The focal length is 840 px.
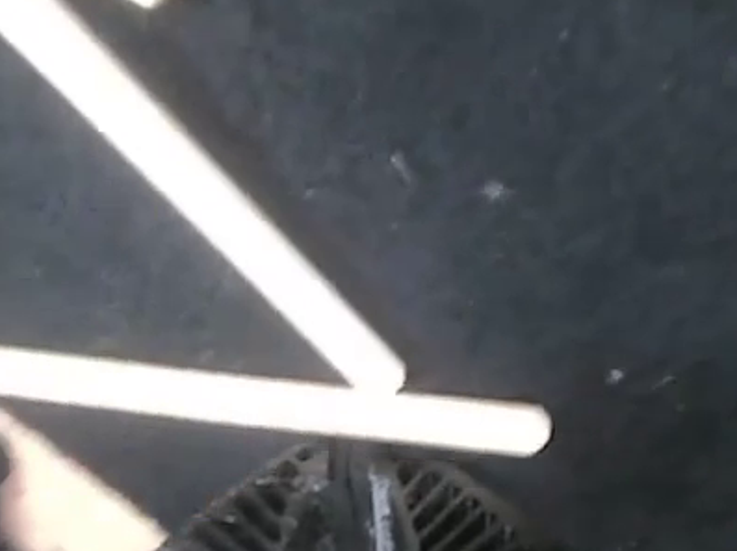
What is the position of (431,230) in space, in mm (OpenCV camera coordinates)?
(7, -5, 100)

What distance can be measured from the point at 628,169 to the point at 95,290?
0.07 meters

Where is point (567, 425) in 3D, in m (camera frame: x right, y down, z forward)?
(0.026, 0.020, 0.108)

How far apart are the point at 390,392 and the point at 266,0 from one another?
2.02 inches

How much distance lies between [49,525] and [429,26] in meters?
0.11

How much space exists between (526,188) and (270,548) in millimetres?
53

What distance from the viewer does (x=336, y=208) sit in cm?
10.2

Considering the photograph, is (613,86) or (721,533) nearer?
(613,86)

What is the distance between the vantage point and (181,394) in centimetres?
12.4

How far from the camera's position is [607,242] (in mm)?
94

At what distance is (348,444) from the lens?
121 mm

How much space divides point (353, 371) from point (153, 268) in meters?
0.03

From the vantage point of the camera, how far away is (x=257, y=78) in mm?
96

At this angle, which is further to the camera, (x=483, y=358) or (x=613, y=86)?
(x=483, y=358)

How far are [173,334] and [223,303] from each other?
0.01m

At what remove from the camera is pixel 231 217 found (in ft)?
0.35

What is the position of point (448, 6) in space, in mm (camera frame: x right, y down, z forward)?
(8, -27, 87)

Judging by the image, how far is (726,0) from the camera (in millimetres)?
79

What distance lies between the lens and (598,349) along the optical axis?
0.10 meters

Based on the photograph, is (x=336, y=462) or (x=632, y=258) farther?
(x=336, y=462)

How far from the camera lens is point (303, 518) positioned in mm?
108
